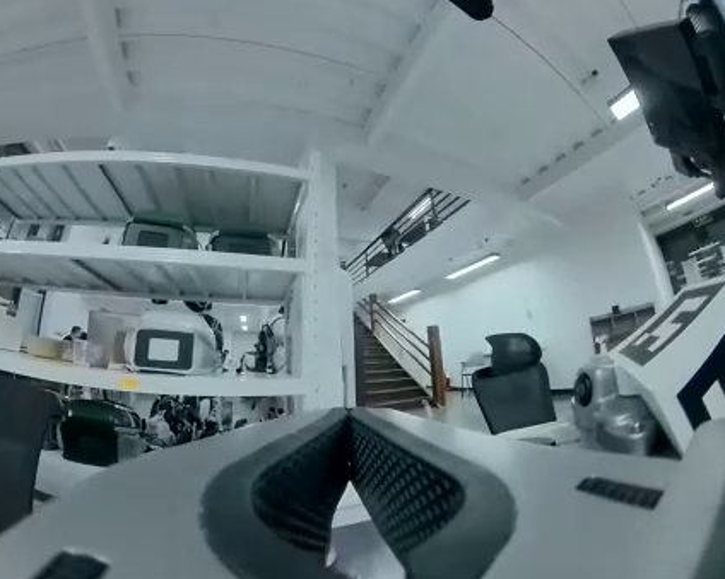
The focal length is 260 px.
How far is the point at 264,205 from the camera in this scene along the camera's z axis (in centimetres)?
122.2

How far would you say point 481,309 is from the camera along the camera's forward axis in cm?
439.3

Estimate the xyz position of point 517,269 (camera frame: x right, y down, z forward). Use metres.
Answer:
(2.517, -0.326, 3.863)

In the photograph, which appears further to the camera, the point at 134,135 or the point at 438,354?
the point at 438,354

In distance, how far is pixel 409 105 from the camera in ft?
5.497

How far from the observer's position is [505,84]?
145.7cm

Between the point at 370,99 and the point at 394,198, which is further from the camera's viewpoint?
the point at 394,198

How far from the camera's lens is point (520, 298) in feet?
12.348

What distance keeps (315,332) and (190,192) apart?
0.906 m

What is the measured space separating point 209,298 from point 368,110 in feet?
5.734

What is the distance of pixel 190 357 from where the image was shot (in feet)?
2.621

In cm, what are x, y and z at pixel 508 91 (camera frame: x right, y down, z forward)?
(112.0, -147.7, 150.9)

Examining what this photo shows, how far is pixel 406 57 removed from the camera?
1.287 metres

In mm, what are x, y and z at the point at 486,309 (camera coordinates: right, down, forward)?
(2183, 364, 4314)

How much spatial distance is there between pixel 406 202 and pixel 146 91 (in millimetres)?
4370

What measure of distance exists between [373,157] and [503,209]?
1721mm

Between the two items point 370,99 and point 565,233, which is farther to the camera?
point 565,233

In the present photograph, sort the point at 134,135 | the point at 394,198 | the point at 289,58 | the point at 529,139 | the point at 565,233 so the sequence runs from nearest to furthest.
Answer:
the point at 289,58, the point at 134,135, the point at 529,139, the point at 565,233, the point at 394,198

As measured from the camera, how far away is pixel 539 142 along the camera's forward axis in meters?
1.988

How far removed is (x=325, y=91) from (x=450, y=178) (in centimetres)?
131.2

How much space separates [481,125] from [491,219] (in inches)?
71.54

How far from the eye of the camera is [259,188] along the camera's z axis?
3.558ft

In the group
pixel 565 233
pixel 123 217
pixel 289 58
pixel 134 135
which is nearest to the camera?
pixel 123 217
